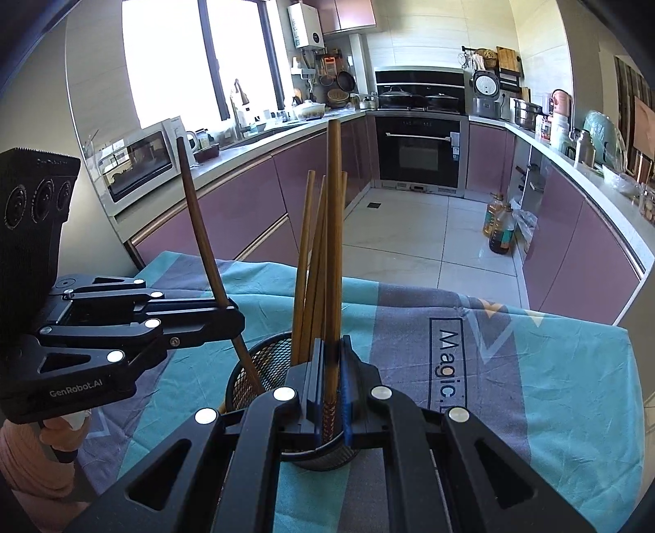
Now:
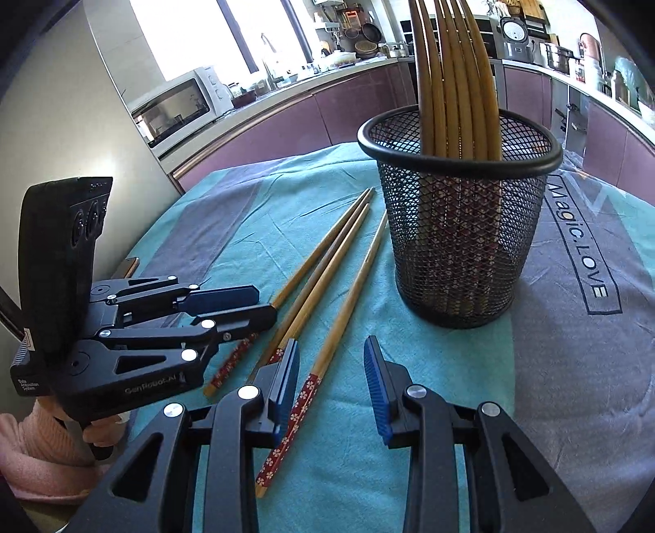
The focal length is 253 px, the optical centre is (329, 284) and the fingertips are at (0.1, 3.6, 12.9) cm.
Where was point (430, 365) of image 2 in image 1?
[288, 489]
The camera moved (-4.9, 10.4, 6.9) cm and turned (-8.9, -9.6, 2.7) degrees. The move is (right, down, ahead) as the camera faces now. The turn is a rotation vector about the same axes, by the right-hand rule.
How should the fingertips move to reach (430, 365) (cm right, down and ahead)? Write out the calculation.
Match in image 1: (288, 489)
Lens distortion: too large to triangulate
Depth ≈ 11.7 cm
Right of the camera ≈ 5.2 cm
Down from the camera ≈ 4.2 cm
From the fingertips = (right, down, depth) - fingertips = (5.2, 4.2, 11.7) - (0.1, 3.6, 12.9) = (5.1, 0.6, -1.2) cm
If I closed now, would that point be between the fingertips? no
